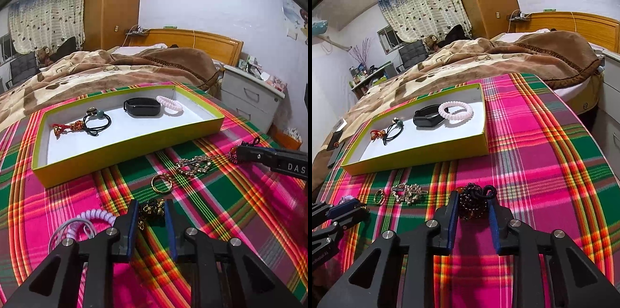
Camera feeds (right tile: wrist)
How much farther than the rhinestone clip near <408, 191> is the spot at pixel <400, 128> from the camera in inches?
4.6
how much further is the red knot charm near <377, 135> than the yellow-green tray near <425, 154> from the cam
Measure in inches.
4.8
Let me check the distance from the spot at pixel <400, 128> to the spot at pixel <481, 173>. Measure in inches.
8.3
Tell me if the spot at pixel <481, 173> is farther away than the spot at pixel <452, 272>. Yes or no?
Yes.
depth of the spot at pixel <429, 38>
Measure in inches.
69.1
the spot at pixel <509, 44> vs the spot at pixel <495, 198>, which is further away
spot at pixel <509, 44>
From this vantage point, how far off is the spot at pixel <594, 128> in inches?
22.4
